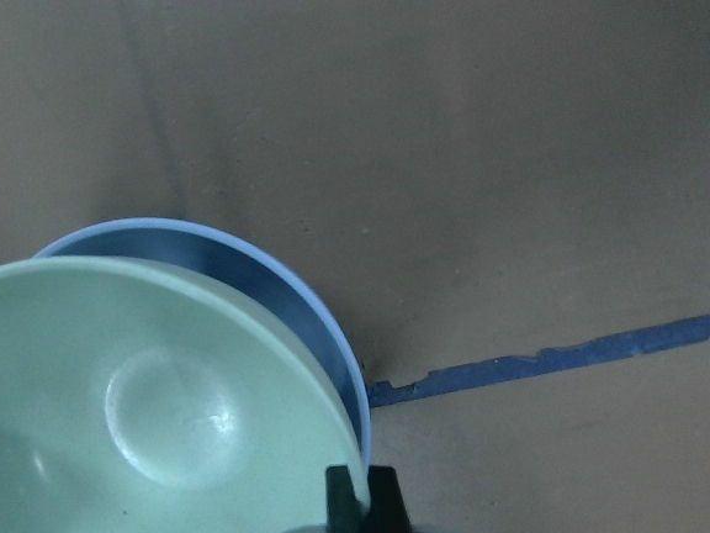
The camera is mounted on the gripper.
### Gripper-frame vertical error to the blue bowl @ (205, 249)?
up 0.071 metres

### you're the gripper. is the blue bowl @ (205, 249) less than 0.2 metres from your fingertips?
yes

